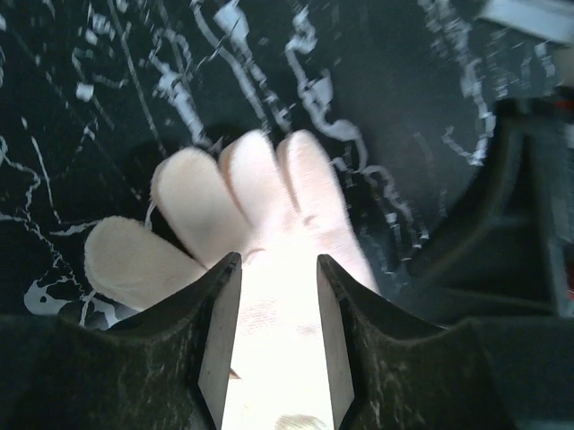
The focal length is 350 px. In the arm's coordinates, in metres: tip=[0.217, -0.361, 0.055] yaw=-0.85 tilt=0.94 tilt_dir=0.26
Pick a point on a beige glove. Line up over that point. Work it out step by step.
Beige glove: pixel (272, 210)
Spot straight below the gripper: (247, 252)
Error right in the picture ≈ 0.014 m
Error up in the picture ≈ 0.021 m
Picture right, in the arm's axes = (cos(yaw), sin(yaw)) = (cos(-0.85), sin(-0.85)) = (0.660, -0.751)
Picture up, in the arm's axes = (-sin(yaw), cos(yaw)) = (0.751, 0.660)
Move = error right * picture right + error up * picture up = 0.014 * (0.660, -0.751) + 0.021 * (0.751, 0.660) = (0.025, 0.003) m
Goal = tip + move = (0.217, -0.361) + (0.025, 0.003) = (0.242, -0.358) m
Distance to move = sqrt(0.025^2 + 0.003^2) = 0.025 m
Already lined up (within 0.02 m)? 0.025 >= 0.02, so no
